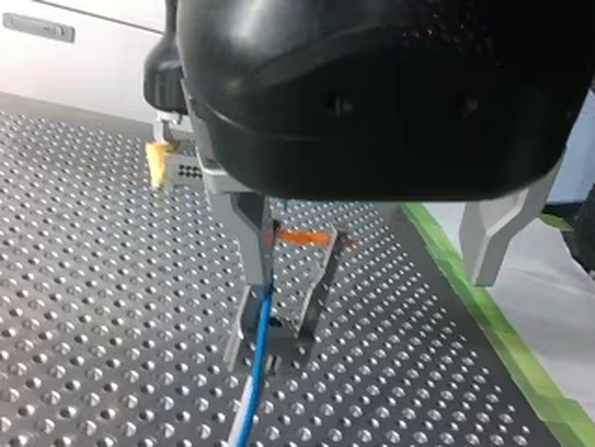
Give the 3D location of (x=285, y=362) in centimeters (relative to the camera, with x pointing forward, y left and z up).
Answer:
(20.9, 0.4, -5.1)

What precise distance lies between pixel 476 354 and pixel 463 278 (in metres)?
0.138

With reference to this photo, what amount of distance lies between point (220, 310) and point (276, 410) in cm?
10.1

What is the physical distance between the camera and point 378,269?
55.3 centimetres

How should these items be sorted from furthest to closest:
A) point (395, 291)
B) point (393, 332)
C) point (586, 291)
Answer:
point (586, 291)
point (395, 291)
point (393, 332)

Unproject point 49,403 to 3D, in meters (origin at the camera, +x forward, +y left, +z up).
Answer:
(0.308, 0.132, -0.096)

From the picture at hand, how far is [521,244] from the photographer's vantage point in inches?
29.55

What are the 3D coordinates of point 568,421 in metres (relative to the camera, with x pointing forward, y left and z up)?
(0.414, -0.204, -0.150)

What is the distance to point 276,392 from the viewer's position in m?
0.360

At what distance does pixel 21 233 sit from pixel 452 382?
1.130 ft

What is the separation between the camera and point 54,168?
0.551 meters

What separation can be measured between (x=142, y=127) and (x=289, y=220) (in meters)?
0.248

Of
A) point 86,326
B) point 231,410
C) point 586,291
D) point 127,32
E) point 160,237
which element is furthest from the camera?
point 127,32

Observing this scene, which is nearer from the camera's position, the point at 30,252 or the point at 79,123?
the point at 30,252

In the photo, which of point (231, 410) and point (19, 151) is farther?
point (19, 151)

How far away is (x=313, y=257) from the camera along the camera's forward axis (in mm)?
536

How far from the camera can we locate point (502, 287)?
605mm

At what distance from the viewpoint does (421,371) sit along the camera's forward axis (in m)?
0.420

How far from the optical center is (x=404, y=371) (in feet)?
1.360

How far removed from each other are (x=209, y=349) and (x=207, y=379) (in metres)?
0.032

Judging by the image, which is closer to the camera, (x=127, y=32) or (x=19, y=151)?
(x=19, y=151)

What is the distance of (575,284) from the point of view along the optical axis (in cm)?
67.7

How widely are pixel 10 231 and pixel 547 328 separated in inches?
19.09
